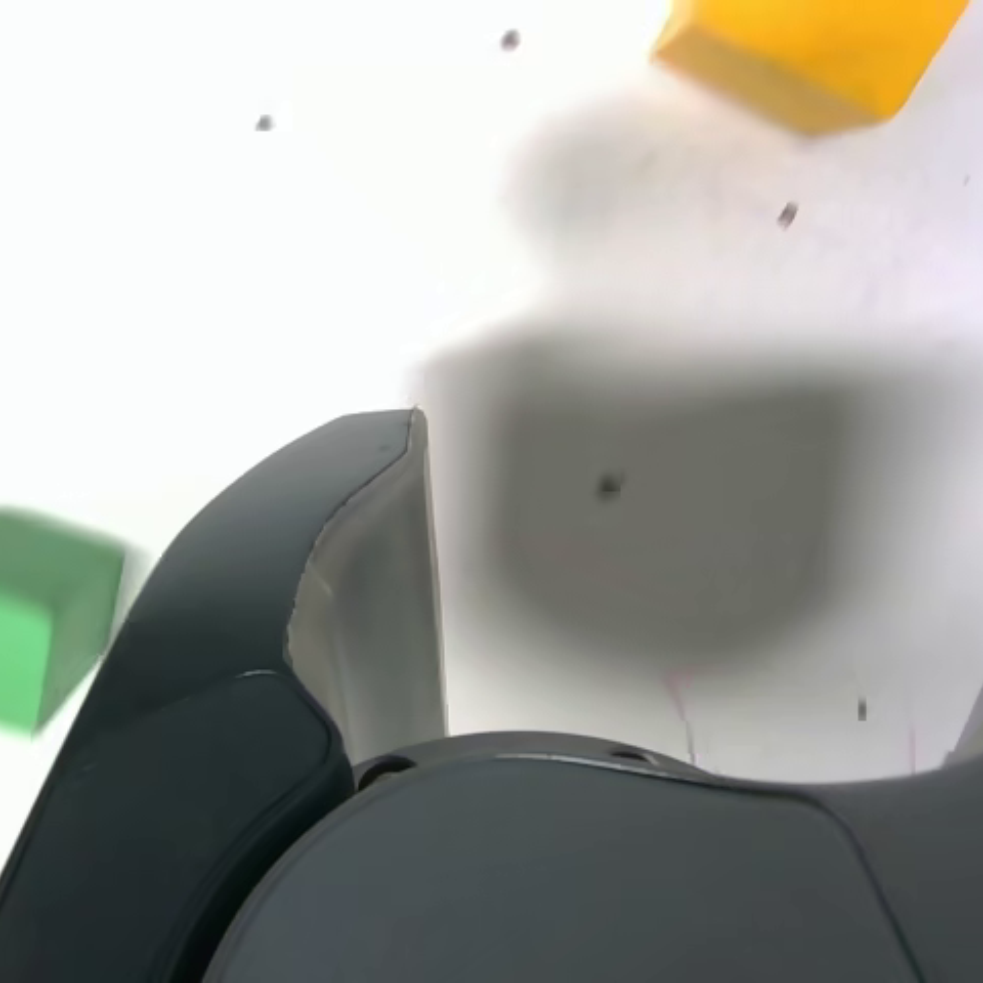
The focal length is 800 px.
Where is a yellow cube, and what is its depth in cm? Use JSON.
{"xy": [826, 66], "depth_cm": 13.4}
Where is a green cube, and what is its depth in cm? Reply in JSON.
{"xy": [3, 615], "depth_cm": 19.1}
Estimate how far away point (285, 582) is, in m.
0.084
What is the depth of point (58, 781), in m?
0.068
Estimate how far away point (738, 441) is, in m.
0.199
